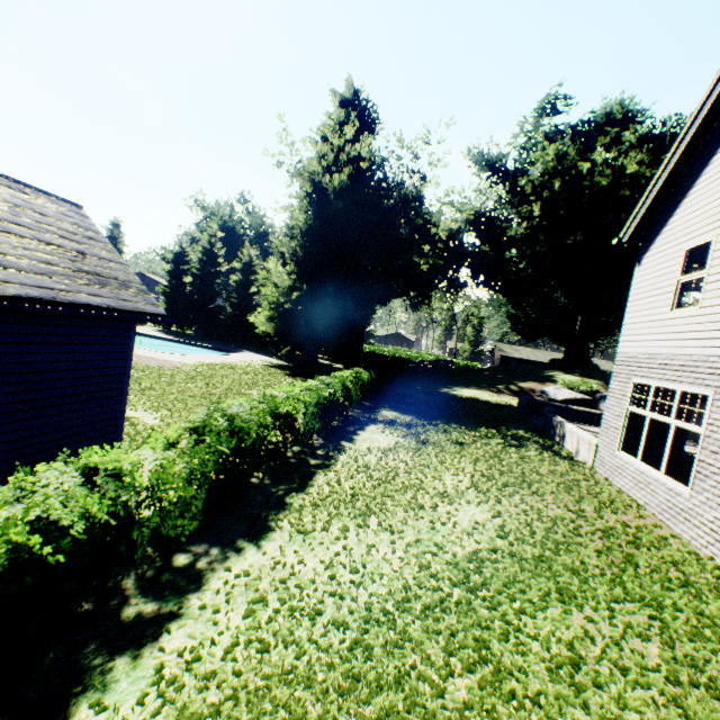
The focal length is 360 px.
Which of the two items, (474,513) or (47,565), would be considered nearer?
(47,565)

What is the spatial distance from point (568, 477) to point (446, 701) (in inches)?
306

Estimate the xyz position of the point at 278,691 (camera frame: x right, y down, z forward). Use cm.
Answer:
(-77, 312, 339)

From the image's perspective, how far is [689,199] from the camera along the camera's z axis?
8.55 meters

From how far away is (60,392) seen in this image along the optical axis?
22.1 ft

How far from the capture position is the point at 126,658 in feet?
11.8

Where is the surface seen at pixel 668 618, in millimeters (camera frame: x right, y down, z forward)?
(3729, 3118, 4348)

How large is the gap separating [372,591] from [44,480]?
4239 mm

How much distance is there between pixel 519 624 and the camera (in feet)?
13.6

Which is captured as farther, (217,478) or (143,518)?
(217,478)

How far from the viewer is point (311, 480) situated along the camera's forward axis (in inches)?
334

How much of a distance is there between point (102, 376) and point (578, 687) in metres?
9.01

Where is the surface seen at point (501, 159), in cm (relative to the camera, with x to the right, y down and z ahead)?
(1727, -2456, 4403)

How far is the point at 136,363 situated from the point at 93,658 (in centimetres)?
1960

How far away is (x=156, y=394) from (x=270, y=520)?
1012 centimetres

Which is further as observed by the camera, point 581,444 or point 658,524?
point 581,444

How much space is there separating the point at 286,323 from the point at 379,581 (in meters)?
26.9

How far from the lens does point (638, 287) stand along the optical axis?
1009 cm

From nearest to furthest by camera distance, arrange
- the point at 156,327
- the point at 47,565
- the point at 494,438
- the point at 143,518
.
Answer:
the point at 47,565 → the point at 143,518 → the point at 494,438 → the point at 156,327

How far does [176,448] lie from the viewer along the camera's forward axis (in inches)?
246

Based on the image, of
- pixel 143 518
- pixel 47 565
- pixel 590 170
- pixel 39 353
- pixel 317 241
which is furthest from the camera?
pixel 590 170

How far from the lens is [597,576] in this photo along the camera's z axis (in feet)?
16.8

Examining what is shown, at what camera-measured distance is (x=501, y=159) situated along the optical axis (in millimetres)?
44031
